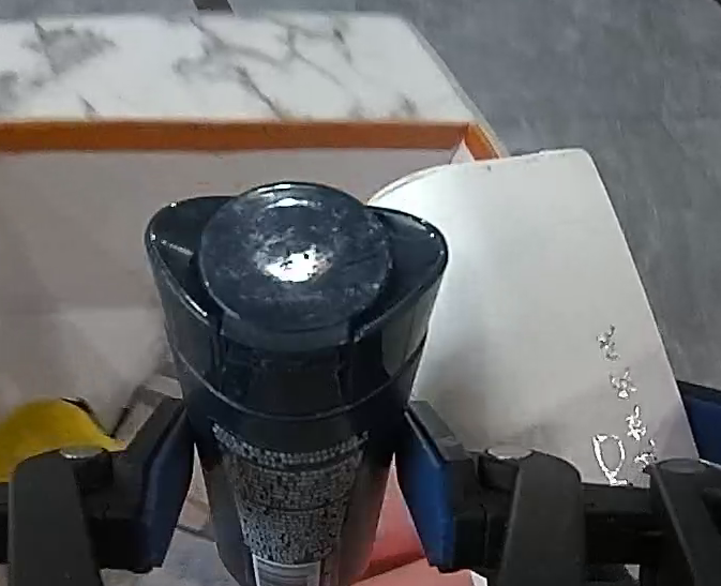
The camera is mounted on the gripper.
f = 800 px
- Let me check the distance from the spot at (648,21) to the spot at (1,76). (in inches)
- approximately 66.6 in
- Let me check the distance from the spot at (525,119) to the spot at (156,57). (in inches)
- approximately 36.5 in
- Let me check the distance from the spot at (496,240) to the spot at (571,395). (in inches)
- approximately 1.5 in
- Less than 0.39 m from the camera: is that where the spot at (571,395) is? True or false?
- true
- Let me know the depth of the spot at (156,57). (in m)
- approximately 0.464 m
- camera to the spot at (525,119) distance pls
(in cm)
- approximately 128.7 cm
